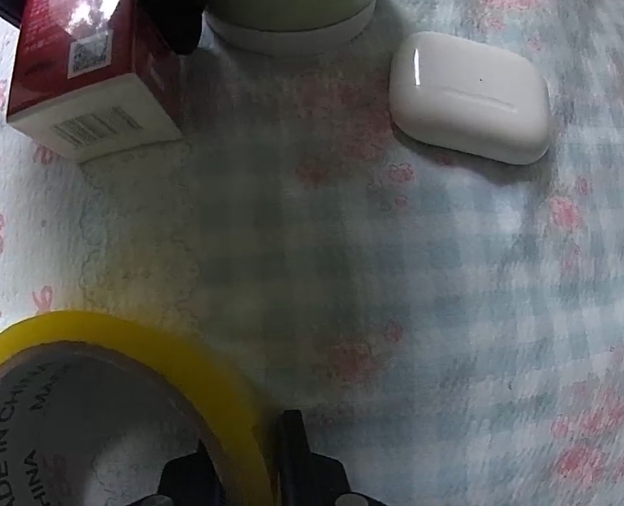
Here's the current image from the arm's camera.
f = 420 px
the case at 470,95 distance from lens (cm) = 12.4
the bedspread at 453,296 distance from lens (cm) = 12.6
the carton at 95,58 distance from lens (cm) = 9.0
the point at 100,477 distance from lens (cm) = 10.7
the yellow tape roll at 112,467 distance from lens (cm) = 10.9
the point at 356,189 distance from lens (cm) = 13.2
